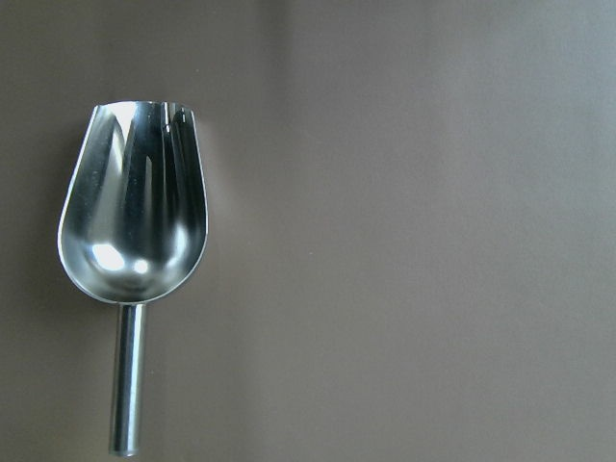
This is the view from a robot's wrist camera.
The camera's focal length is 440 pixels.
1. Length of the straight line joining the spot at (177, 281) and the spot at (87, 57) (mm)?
approx. 184 mm
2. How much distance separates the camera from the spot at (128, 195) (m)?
approx. 0.309 m
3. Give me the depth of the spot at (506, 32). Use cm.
approx. 33.4 cm
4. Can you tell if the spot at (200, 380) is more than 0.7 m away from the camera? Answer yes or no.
no
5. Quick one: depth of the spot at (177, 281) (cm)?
approx. 29.2 cm
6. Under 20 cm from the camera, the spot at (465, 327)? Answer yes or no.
no
